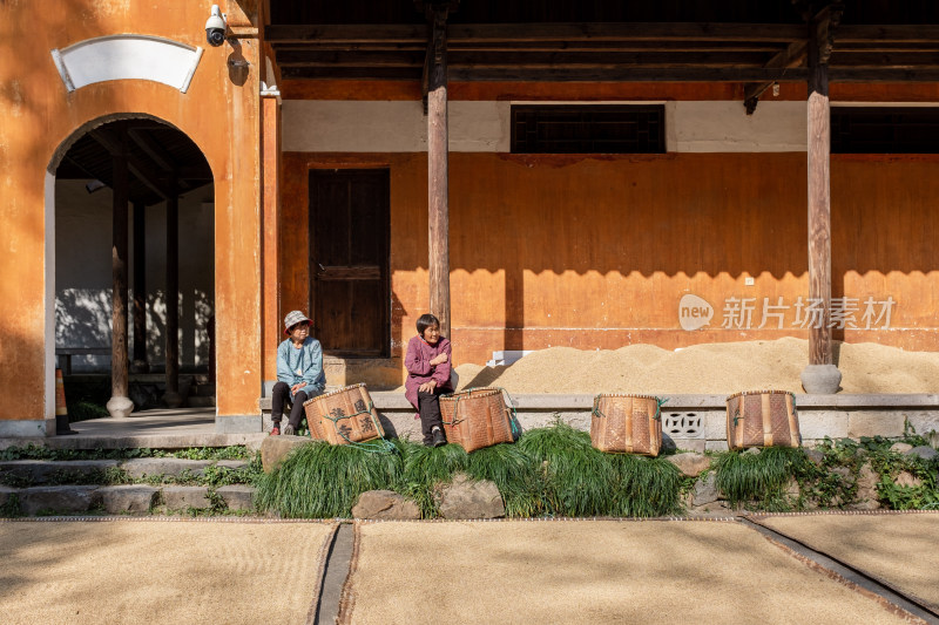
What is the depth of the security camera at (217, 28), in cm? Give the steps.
Edge pixels: (215, 4), (215, 47)
Physical size: about 35.4 cm
Size in pixels = 47 - 4 = 43 px
Focal length: about 800 px
Distance = focal length * physical size / size in pixels = 800 * 35.4 / 43 = 658.6 cm
